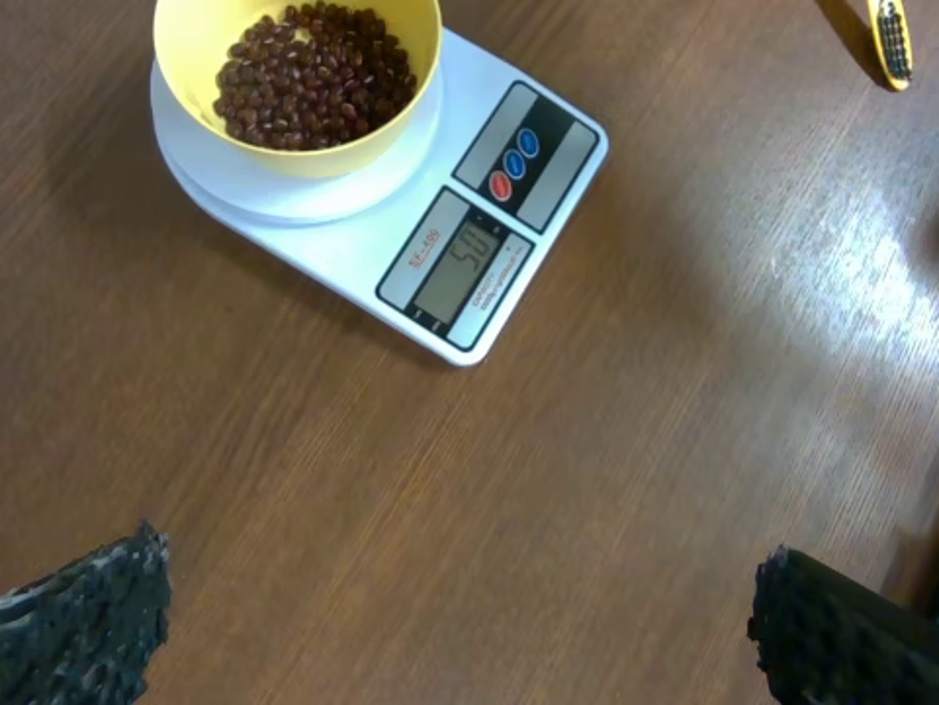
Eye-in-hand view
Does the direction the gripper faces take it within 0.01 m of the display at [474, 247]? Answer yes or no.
No.
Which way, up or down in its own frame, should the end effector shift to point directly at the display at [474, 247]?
Down.
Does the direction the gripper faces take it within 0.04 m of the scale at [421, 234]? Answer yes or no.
Yes.
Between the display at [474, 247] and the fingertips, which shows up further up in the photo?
The display at [474, 247].
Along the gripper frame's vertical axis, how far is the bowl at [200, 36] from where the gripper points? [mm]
Up: 76 mm.
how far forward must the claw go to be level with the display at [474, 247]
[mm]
About 241 mm.
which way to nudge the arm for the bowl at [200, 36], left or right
Left.
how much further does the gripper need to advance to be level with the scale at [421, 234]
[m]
About 0.240 m.
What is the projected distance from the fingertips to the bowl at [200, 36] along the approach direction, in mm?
About 246 mm.
